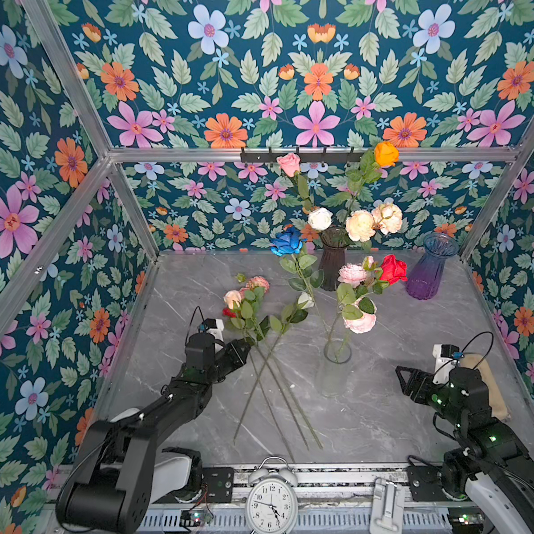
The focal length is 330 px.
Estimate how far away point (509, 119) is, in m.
0.883
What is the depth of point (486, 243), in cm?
114.0
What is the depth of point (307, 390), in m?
0.897
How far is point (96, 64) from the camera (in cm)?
77.9
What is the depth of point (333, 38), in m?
0.733
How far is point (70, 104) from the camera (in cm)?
81.6
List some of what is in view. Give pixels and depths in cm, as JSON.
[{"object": "dark pink ribbed glass vase", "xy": [333, 240], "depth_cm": 93.0}, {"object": "pink double carnation stem", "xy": [358, 312], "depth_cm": 64.0}, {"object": "yellow rose stem", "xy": [386, 153], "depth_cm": 86.1}, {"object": "cream double-bloom flower stem", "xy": [362, 224], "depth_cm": 77.6}, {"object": "pink rose stem", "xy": [289, 163], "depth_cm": 84.5}, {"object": "red rose stem", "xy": [393, 270], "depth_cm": 59.5}]
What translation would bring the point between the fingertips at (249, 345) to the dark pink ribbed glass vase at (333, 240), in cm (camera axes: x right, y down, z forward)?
23.3, -29.3, 3.4
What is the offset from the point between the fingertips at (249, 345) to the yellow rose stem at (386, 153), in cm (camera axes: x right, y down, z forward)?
36.4, -51.4, -3.6
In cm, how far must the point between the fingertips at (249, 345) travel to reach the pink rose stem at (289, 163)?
49.7
